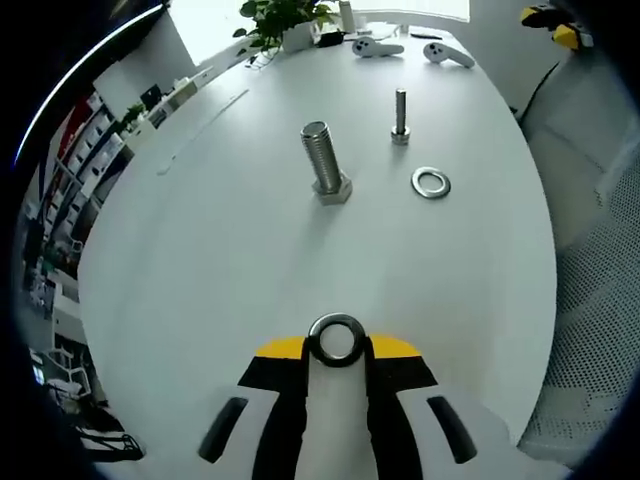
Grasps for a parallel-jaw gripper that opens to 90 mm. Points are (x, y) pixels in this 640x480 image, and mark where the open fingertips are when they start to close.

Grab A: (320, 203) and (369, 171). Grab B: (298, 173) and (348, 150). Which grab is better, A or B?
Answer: B

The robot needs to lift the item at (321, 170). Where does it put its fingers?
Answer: [[295, 172], [352, 152]]

